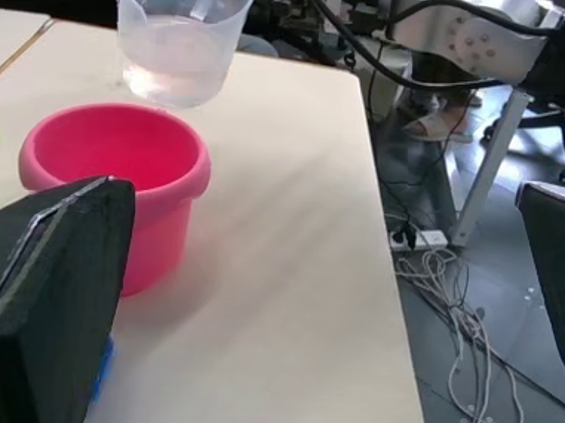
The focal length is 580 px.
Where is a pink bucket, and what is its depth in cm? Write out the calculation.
Location: (140, 144)
Endpoints: (65, 110), (184, 242)
Size in pixels = √((184 − 65)² + (242 − 110)²) = 178 px
Physical size ≈ 11.5 cm
Distance from the camera = focal length × physical size ÷ size in pixels = 580 × 11.5 ÷ 178 = 37.5 cm
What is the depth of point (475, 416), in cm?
114.7
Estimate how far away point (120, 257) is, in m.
0.097
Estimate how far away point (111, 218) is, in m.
0.092
